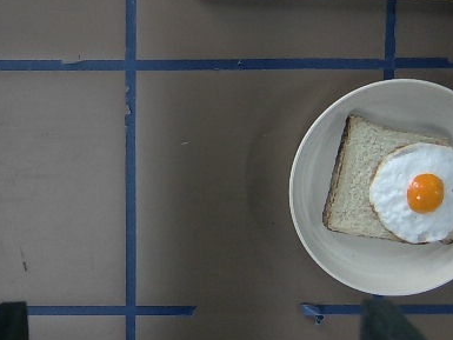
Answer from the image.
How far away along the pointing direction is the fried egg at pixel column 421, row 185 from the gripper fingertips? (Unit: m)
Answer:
0.325 m.
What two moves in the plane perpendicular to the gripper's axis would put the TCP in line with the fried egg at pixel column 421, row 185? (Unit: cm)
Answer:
23.4 cm right; 3.6 cm down.
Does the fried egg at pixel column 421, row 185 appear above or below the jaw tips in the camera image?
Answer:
Above.
